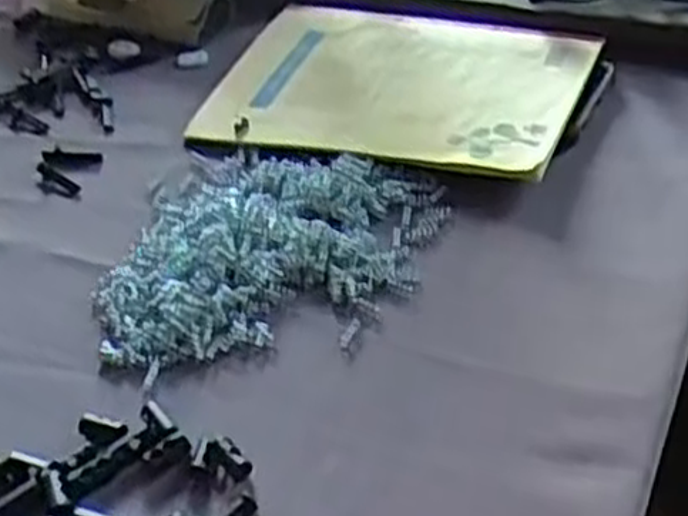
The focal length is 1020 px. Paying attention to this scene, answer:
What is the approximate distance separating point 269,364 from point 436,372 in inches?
2.81

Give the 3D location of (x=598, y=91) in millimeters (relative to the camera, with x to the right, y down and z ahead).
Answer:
(142, -93, 559)

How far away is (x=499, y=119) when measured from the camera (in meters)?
0.53

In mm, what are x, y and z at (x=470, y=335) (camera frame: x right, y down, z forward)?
(55, 33, 436)

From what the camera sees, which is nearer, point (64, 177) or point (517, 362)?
point (517, 362)

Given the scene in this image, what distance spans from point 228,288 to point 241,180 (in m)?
0.09

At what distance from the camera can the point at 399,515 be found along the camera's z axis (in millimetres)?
369

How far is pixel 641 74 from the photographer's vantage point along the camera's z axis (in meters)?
0.57

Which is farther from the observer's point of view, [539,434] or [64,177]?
[64,177]

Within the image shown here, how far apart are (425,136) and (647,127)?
4.83 inches

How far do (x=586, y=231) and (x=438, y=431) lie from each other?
0.456 ft

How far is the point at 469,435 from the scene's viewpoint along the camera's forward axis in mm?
394

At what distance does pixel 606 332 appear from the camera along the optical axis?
42.9 cm

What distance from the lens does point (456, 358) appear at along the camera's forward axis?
16.95 inches

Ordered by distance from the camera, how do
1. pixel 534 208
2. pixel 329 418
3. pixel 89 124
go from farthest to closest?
pixel 89 124 → pixel 534 208 → pixel 329 418

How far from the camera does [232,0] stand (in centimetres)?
69.2

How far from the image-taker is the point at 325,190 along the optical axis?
0.51m

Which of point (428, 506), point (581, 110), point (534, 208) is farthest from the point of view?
point (581, 110)

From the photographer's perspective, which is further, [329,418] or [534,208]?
[534,208]

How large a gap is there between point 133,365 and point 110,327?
2.9cm

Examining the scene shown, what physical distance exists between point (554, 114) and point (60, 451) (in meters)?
0.30

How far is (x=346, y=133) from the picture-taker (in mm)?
550

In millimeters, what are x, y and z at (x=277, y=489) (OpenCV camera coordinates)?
(-25, 86, 381)
